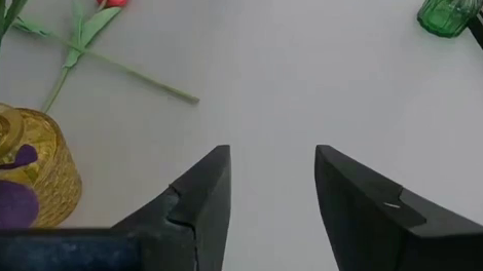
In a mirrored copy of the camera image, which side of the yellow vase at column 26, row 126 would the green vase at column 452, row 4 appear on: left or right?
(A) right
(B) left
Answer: (B) left
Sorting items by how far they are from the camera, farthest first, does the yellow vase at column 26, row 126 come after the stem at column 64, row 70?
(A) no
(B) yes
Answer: (B) yes
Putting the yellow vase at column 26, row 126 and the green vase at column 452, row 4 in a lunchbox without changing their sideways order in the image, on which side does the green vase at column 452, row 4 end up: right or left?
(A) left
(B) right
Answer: (B) right
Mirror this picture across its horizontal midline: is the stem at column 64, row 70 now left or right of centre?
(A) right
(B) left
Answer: (B) left
